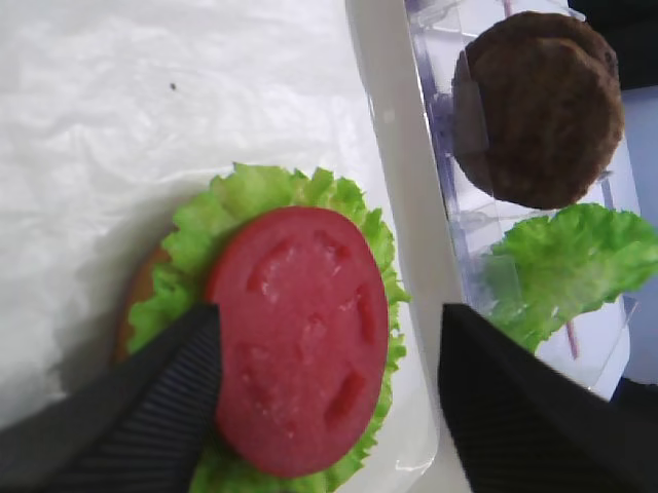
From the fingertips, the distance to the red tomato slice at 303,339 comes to 4 centimeters.
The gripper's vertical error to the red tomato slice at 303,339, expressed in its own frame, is 2 centimeters down.
